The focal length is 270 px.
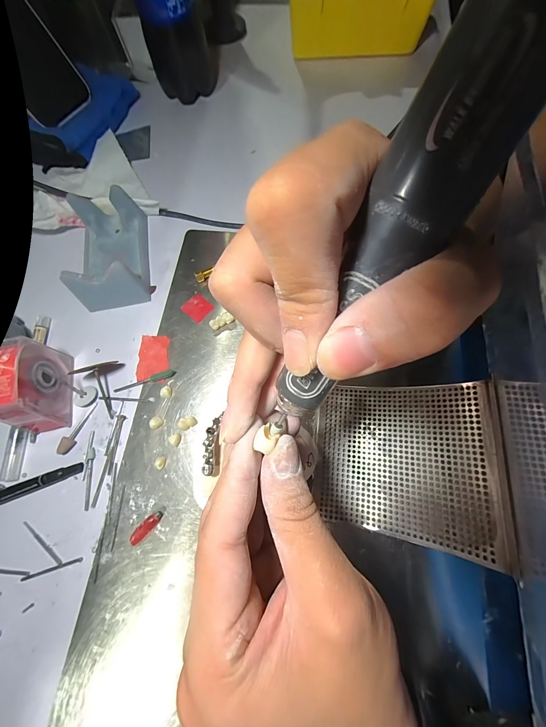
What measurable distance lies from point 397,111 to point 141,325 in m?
0.392

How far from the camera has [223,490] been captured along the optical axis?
0.341 feet

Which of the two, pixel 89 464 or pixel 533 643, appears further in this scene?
pixel 89 464

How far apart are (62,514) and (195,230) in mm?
278

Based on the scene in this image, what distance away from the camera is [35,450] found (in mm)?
217

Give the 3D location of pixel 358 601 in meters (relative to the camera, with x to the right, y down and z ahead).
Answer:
(0.030, 0.083, 0.093)

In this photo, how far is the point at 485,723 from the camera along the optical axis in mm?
139

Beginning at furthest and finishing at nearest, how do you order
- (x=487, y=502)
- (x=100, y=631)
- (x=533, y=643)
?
(x=100, y=631)
(x=487, y=502)
(x=533, y=643)

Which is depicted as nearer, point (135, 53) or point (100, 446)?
point (100, 446)

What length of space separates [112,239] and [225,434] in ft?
0.873

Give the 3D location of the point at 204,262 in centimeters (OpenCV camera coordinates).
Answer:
(-6.8, -10.1, 26.7)

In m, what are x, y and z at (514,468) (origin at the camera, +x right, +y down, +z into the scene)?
(0.130, 0.057, 0.143)

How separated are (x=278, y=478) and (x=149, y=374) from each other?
16.6cm

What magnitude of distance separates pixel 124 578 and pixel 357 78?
624 mm

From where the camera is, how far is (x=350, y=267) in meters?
0.077

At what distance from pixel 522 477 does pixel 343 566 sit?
0.377 ft

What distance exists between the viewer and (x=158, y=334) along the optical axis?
0.244m

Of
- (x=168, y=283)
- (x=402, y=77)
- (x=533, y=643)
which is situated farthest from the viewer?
(x=402, y=77)

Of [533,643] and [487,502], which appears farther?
[487,502]

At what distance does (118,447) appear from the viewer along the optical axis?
21.7 centimetres

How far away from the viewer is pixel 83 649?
17.2cm

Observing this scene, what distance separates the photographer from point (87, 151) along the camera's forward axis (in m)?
0.307

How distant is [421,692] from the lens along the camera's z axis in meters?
0.163
